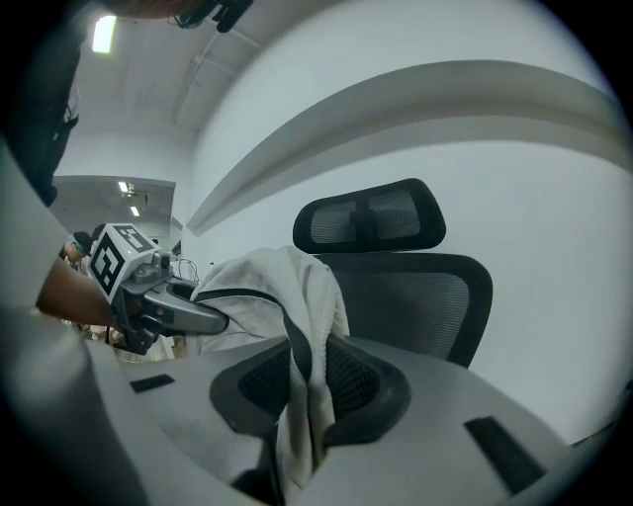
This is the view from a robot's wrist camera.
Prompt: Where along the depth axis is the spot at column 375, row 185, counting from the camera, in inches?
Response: 15

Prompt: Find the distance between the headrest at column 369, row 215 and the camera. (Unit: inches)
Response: 13

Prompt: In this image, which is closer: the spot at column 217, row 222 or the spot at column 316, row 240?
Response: spot at column 316, row 240

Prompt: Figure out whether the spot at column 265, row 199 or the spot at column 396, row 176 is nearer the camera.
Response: spot at column 396, row 176

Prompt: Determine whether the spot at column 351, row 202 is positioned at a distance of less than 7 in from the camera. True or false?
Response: False

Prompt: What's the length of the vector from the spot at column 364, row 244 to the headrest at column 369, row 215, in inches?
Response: 3

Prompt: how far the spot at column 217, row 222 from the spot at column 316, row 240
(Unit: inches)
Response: 42

